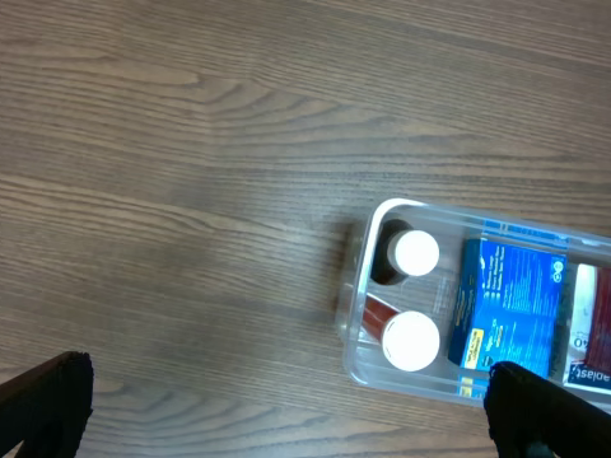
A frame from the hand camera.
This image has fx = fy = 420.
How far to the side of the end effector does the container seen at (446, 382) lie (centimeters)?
Right 13.8 centimeters.
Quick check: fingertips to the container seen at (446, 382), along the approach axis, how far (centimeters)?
About 19.3 centimeters.
